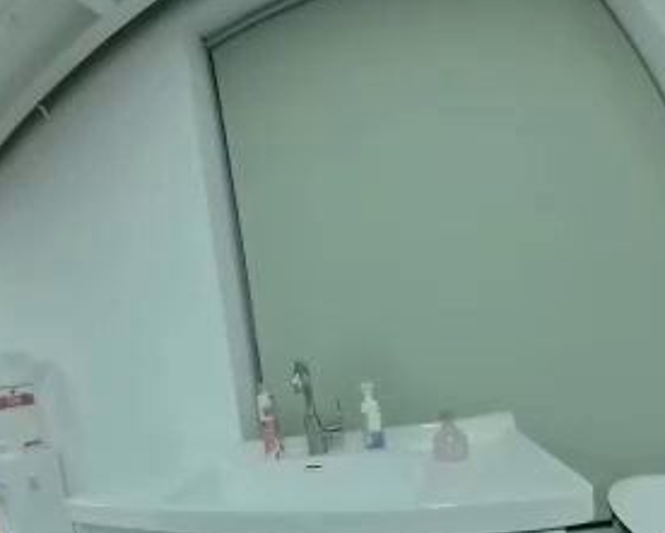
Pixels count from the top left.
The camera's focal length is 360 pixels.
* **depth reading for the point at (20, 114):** 1.69 metres
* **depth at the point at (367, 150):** 1.30 metres
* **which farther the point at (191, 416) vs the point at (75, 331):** the point at (75, 331)
